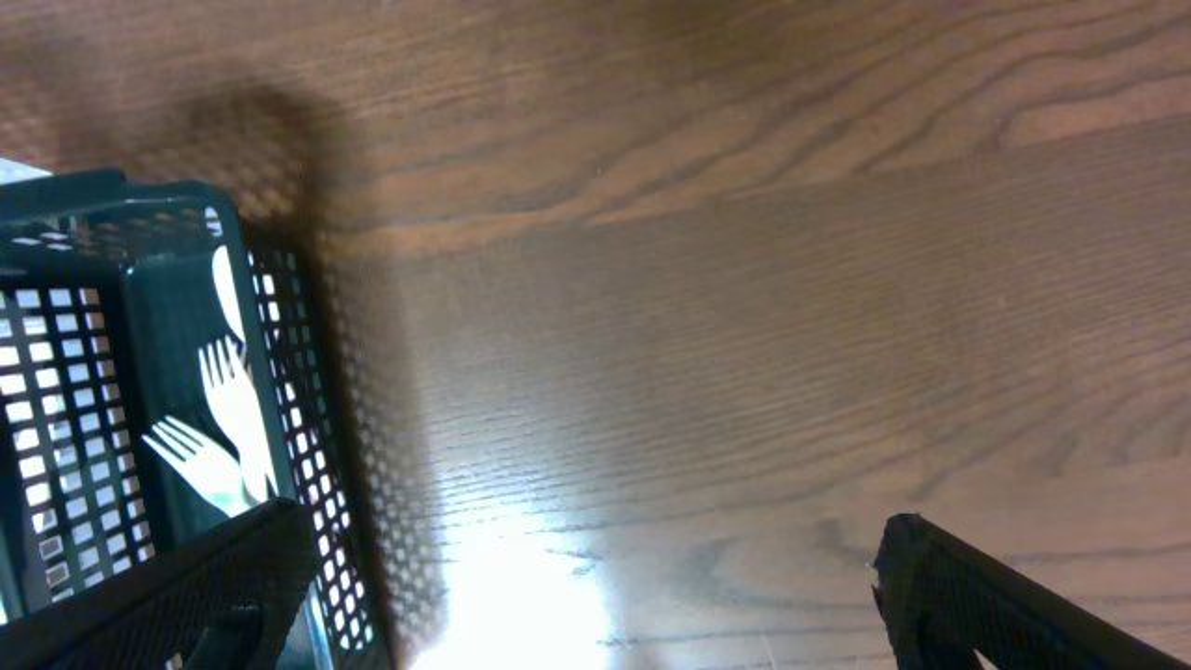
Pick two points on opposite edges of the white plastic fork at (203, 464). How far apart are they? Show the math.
True size ≈ 2.4 cm
Endpoints: (189, 481), (220, 447)
Size in pixels = √((220 − 189)² + (481 − 447)²) = 46 px
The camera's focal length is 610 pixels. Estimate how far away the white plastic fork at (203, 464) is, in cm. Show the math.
Distance = focal length × true size ÷ size in pixels = 610 × 2.4 ÷ 46 = 31.8 cm
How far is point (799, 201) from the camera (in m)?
0.315
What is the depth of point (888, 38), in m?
0.309
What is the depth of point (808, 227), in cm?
31.6
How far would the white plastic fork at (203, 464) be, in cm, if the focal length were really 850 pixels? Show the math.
Distance = focal length × true size ÷ size in pixels = 850 × 2.4 ÷ 46 = 44.3 cm
